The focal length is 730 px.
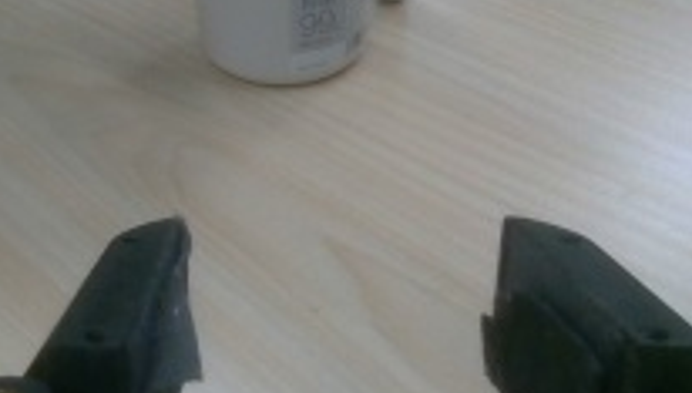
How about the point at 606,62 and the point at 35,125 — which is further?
the point at 606,62

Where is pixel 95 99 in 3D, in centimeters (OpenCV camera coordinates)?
(-9.8, -3.8, 27.9)

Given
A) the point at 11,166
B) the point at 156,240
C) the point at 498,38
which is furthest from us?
the point at 498,38

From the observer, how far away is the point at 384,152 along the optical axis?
26.4 centimetres

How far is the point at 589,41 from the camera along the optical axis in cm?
32.4

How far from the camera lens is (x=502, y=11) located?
34.0 cm

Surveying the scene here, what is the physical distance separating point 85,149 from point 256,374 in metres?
0.115

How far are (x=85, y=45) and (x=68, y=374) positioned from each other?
267mm

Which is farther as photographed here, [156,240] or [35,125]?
[35,125]

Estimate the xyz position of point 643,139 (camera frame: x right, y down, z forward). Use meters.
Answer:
(0.107, -0.020, 0.276)

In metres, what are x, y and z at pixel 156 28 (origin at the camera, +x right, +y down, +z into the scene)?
(-0.084, -0.074, 0.318)

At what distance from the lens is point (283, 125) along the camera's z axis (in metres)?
0.272

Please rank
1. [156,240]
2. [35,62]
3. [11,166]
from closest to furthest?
[156,240]
[11,166]
[35,62]

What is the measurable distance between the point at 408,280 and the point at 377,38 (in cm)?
13.5

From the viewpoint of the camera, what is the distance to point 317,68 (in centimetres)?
28.5

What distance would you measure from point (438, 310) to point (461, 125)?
0.088 m

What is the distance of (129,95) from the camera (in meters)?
0.281

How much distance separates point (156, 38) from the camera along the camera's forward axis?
312 mm

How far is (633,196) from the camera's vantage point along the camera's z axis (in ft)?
0.831

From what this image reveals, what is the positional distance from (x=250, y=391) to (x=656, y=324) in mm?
132

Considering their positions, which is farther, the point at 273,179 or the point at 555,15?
the point at 555,15

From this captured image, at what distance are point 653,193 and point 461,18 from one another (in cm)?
12.3

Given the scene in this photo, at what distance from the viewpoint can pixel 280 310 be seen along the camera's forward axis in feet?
0.686
